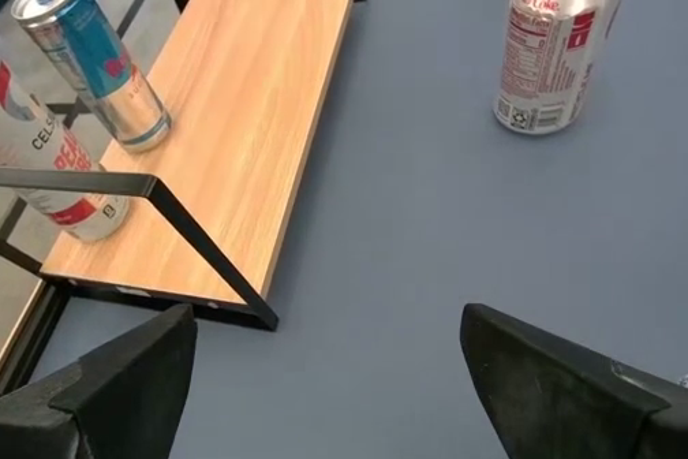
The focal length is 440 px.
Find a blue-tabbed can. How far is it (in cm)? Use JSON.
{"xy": [67, 26], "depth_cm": 29.8}
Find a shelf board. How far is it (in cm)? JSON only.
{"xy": [243, 67], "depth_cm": 43.5}
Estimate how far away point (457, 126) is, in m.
0.392
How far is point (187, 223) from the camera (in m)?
0.213
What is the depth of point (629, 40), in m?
0.390
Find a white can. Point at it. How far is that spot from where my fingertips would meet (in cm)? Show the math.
Where the fingertips would meet: pixel (328, 327), depth ≈ 11.0 cm
White can: pixel (559, 28), depth ≈ 27.5 cm
Forward = object depth - fingertip depth = 27.5 - 11.0 = 16.5 cm
Right of the fingertips ≈ 16.1 cm
Down from the fingertips ≈ -15.9 cm
Total distance = √(forward² + right² + down²) = √(16.5² + 16.1² + (-15.9)²) = 28.0 cm
